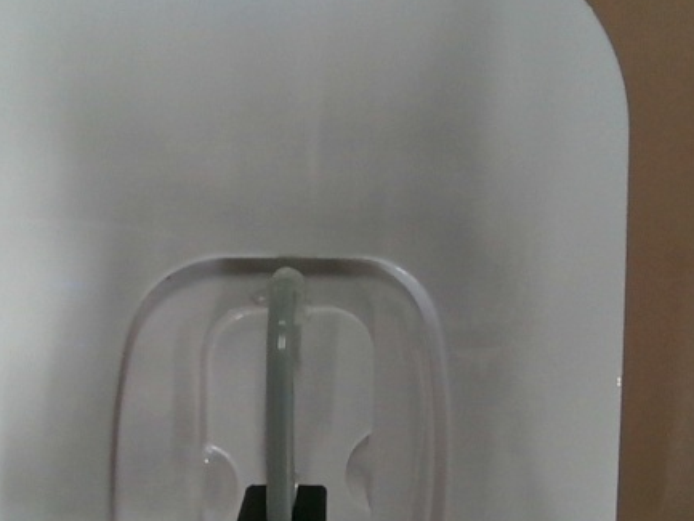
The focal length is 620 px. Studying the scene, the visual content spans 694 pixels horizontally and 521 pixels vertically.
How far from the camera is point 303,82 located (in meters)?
0.190

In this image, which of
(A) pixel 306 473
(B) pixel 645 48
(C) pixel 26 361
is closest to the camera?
(C) pixel 26 361

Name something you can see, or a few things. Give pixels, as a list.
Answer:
- clear recessed handle (281,379)

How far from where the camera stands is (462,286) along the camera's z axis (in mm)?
203

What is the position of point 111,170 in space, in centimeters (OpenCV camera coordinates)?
(-6.8, -2.6, 17.7)

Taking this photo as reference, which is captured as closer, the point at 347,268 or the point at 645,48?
the point at 347,268

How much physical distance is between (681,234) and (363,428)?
0.336 metres

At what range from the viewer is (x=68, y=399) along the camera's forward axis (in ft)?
0.550

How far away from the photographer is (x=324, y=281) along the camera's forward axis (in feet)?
0.632

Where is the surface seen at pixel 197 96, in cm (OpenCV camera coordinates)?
(-4.4, -4.8, 18.2)

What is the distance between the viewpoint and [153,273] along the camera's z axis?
0.587 ft

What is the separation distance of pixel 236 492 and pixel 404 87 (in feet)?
0.436

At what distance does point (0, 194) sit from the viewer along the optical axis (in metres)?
0.166

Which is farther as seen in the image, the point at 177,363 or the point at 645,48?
the point at 645,48

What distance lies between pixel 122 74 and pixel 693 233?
0.400 m

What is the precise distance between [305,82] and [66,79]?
0.068m

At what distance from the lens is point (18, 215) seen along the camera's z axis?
16.8 cm

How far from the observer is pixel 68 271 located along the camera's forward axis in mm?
172
